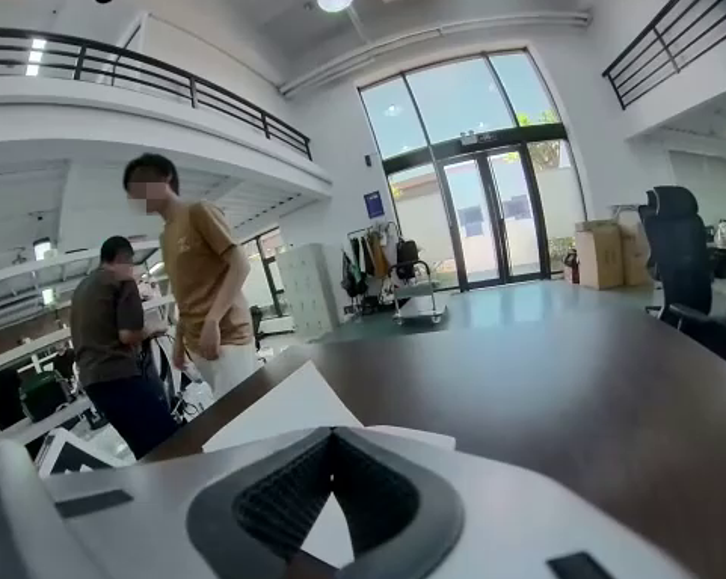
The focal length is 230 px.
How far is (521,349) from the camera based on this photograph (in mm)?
502

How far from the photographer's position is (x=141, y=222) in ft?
7.987

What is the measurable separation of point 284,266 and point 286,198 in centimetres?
135.5

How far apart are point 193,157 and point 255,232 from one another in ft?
10.840

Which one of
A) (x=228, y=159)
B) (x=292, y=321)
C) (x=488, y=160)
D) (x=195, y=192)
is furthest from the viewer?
(x=292, y=321)

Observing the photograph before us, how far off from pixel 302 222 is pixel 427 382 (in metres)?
4.504

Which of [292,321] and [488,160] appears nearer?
[488,160]

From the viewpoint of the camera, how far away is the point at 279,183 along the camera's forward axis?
9.486 ft

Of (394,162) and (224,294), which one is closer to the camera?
(224,294)

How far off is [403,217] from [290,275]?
95.64 inches

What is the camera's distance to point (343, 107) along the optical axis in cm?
382.4

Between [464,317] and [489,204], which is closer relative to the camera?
[464,317]

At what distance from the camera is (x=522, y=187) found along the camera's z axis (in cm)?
361.1

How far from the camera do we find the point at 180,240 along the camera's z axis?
2.594 ft

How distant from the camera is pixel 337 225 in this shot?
169.37 inches

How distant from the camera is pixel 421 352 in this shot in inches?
24.55

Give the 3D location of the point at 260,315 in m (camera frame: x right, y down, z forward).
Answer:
(-1.740, 0.434, 3.595)

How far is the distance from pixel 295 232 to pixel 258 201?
99.4 cm

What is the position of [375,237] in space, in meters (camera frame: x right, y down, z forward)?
(0.212, -0.882, 3.850)

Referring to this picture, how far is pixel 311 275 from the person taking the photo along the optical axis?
164.99 inches

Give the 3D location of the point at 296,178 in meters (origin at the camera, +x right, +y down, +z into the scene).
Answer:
(-0.935, -1.650, 3.110)

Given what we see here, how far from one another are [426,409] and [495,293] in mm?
3916

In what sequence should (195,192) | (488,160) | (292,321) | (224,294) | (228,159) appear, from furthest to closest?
(292,321), (488,160), (195,192), (228,159), (224,294)
